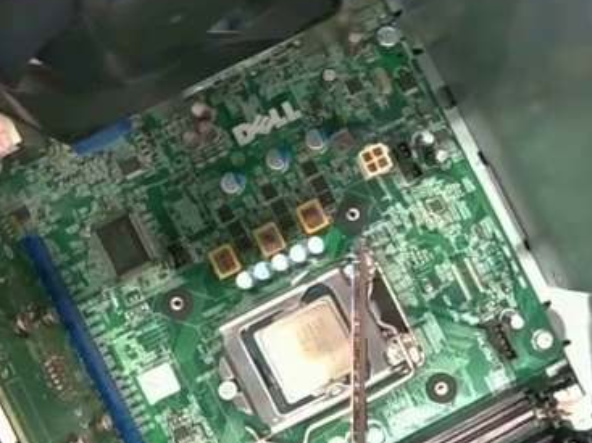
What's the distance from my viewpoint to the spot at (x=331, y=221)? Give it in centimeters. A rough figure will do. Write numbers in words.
twenty-five centimetres
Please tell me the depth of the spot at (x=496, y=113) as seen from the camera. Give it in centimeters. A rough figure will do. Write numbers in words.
twenty-three centimetres
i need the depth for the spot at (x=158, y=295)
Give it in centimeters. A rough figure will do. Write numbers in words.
twenty-four centimetres
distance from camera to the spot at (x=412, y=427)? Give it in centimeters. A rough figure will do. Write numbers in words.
twenty-four centimetres
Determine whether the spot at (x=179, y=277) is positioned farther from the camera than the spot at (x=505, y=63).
yes
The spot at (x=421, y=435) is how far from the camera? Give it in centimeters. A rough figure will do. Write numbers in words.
twenty-four centimetres
